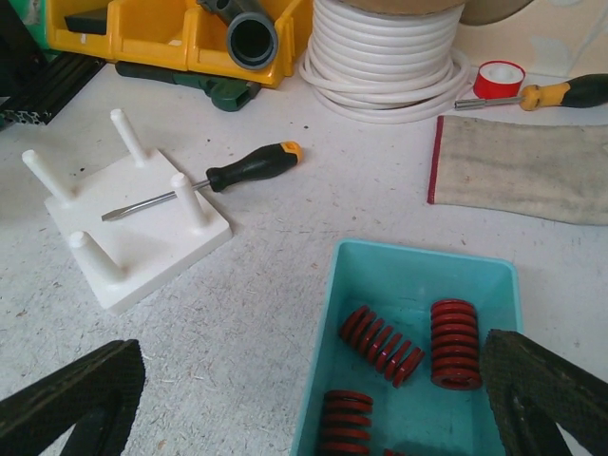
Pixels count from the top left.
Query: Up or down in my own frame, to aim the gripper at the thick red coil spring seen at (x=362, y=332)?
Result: Down.
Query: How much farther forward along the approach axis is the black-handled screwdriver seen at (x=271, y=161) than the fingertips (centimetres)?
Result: 27.1 centimetres.
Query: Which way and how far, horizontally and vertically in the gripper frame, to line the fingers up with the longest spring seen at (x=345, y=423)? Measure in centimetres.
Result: 2.4 centimetres right and 12.9 centimetres down.
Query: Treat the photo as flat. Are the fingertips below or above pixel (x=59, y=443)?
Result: Above.
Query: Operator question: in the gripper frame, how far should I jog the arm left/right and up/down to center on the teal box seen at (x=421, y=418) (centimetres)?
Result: 7.4 centimetres right and 14.0 centimetres down.
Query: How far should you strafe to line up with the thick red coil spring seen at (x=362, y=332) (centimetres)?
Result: 3.7 centimetres right.
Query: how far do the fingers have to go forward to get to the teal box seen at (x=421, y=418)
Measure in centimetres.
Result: 8.3 centimetres.
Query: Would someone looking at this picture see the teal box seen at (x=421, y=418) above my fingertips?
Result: No.
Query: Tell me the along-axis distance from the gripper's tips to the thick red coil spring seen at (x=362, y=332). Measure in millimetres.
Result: 116 millimetres.
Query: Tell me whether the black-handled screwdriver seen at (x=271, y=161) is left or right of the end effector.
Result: Left.
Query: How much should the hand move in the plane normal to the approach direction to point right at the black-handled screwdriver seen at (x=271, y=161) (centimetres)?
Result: 3.5 centimetres left and 3.0 centimetres down.
